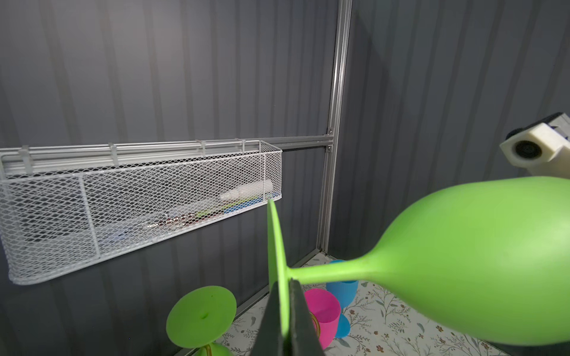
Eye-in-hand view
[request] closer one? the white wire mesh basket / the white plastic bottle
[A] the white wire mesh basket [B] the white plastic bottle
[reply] [A]
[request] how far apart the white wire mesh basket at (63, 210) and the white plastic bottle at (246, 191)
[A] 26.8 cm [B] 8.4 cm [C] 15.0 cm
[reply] [A]
